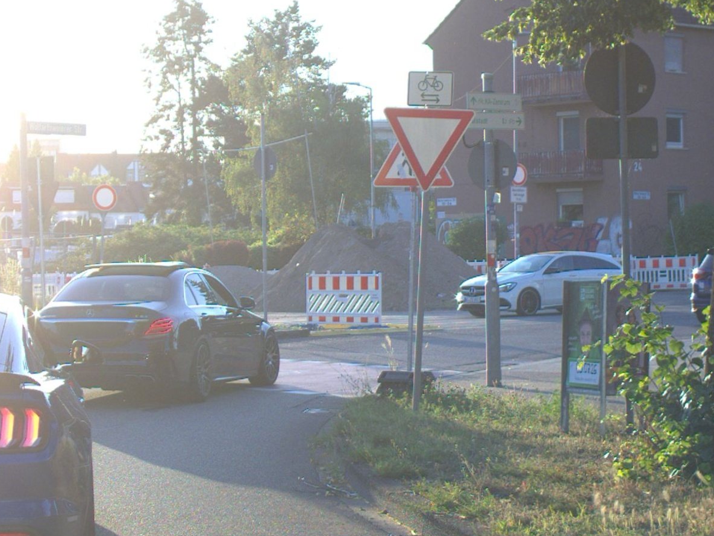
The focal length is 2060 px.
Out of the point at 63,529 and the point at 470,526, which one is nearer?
the point at 63,529

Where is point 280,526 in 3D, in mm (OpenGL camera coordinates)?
(-438, -1469, -11831)

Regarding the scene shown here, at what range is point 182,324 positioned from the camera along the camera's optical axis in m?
20.3

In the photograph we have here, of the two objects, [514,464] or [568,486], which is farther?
[514,464]

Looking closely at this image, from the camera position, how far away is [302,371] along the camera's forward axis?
26790 millimetres

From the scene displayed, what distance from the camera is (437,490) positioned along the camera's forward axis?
1252cm

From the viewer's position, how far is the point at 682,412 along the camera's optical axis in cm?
1332

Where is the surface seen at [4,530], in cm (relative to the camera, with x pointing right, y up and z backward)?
(-138, -102, -805)

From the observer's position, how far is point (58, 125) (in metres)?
30.5

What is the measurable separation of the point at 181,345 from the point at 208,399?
0.75 m

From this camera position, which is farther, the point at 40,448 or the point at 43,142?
the point at 43,142

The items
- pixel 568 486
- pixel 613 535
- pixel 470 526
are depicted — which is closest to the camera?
pixel 613 535

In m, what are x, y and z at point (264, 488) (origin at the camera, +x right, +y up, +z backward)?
(-0.62, -1.47, -13.85)

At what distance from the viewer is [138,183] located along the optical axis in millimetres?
46873

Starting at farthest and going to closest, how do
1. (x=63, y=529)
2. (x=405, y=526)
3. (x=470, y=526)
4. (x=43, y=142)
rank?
(x=43, y=142) → (x=405, y=526) → (x=470, y=526) → (x=63, y=529)

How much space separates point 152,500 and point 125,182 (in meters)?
34.4

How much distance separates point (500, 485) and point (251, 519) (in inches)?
60.1

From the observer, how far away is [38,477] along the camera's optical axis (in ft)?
26.7

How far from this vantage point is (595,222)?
75277mm

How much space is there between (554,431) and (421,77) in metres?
3.36

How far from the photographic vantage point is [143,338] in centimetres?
2027

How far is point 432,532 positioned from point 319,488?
2433 mm

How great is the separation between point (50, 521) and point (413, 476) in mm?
5209
